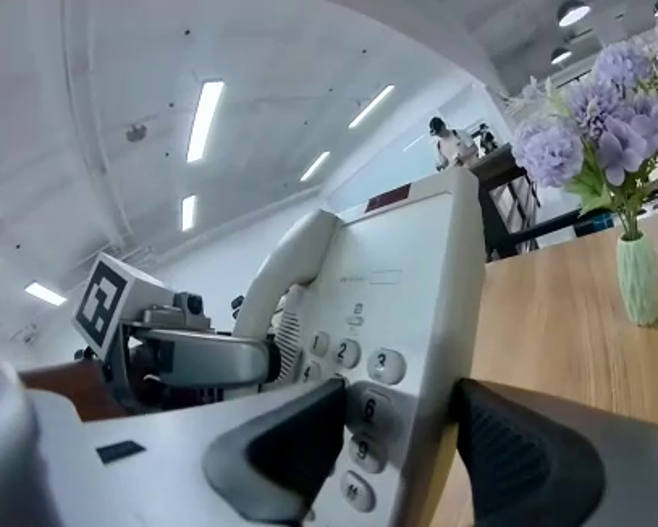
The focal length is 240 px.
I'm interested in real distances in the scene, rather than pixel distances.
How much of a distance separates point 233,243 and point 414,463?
5.873 metres

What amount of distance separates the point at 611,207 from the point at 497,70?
597.0 cm

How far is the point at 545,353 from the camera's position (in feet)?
0.799

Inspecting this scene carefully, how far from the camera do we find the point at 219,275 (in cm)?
515.8

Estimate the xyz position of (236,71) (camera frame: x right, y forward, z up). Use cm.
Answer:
(-132.8, 274.4, 241.8)

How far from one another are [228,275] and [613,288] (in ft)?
18.430

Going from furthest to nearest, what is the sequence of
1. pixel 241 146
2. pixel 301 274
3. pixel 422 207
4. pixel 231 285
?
pixel 231 285 > pixel 241 146 > pixel 301 274 > pixel 422 207

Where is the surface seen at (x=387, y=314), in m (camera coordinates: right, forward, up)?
(0.024, 0.099, -0.022)

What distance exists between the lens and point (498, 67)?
334.1 centimetres

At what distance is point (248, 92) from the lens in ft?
10.549

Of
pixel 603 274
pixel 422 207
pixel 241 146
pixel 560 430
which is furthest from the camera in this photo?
pixel 241 146

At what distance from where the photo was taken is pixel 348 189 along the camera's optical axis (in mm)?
6099

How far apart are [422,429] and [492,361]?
33.7 cm

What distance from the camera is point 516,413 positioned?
50 millimetres

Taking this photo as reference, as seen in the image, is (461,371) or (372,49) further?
(372,49)

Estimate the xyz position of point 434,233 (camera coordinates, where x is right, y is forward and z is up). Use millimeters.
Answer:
(43, 95, 13)

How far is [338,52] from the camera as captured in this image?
3.172 m

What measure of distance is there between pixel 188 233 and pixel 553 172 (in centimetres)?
603.5

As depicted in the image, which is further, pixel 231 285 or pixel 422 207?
pixel 231 285

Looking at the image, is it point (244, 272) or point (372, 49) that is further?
point (244, 272)

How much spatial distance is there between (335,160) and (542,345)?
251.70 inches

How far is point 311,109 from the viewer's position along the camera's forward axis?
4.354 meters

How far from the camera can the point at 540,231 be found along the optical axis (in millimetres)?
507
